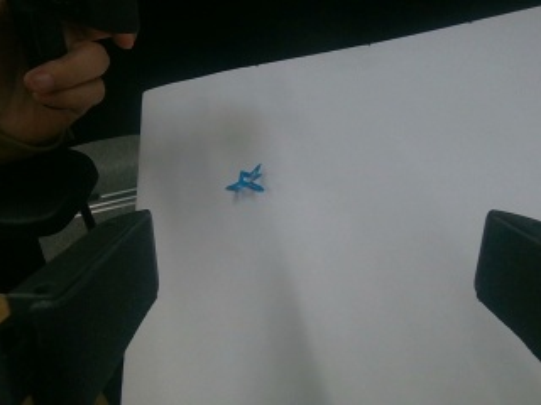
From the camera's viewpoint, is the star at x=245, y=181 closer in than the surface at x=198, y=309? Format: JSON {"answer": false}
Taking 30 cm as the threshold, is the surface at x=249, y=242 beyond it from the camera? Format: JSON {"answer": false}
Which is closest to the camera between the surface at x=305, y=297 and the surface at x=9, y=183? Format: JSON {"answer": "surface at x=305, y=297"}
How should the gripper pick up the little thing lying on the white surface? Pinch it gently, as it looks thin.
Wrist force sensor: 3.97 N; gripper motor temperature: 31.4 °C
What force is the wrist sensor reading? The wrist force sensor reads 3.97 N.
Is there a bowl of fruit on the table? No, there isn't.
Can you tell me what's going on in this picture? A small blue star-shaped object sits on a white surface between two dark gripper fingers, with a person's hand holding something dark at the upper left.
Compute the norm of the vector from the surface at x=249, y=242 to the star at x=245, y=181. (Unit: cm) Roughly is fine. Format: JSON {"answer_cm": 6}
